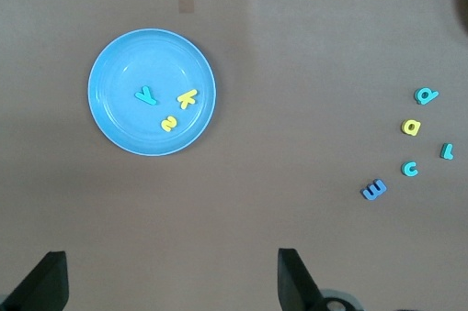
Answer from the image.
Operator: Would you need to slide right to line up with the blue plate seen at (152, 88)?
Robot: nope
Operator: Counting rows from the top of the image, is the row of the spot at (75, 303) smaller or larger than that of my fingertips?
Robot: larger
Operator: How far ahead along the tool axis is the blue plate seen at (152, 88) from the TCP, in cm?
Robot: 41.2 cm
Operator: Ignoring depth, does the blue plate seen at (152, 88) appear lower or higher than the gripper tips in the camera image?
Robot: higher
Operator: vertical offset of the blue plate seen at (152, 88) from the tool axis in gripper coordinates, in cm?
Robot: 8.0 cm up
